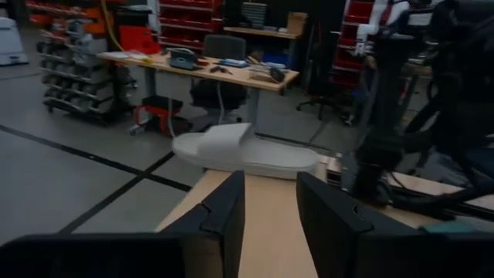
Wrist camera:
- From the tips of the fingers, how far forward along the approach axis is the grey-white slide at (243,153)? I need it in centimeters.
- 29.9 centimeters.
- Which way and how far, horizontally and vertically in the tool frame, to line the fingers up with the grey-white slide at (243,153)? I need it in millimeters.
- 20 millimeters to the left / 110 millimeters down.
